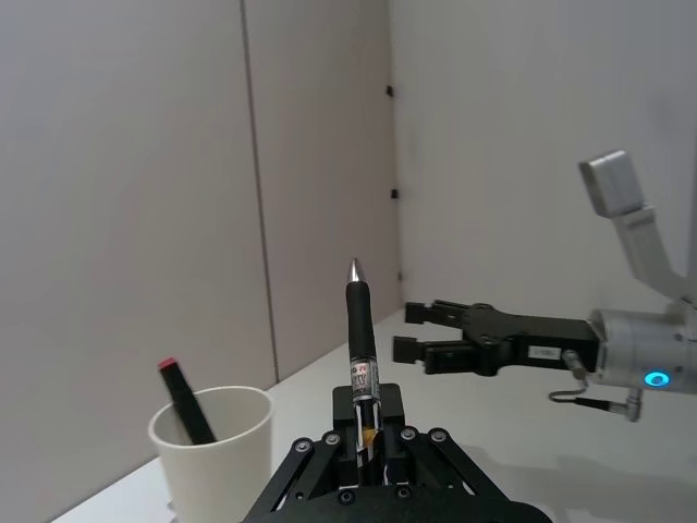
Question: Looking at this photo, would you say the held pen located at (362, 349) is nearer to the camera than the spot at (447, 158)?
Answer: yes

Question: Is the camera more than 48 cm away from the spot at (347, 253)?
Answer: yes

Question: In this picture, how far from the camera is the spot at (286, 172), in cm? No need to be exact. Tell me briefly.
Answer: From where the picture was taken, the spot at (286, 172) is about 60 cm away.

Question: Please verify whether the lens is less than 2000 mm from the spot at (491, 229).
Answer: yes

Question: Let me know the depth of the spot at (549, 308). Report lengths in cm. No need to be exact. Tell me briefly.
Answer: The estimated depth of the spot at (549, 308) from the camera is 77 cm.

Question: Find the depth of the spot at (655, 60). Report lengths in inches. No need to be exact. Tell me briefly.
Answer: Measured from the camera, the spot at (655, 60) is 24 in away.

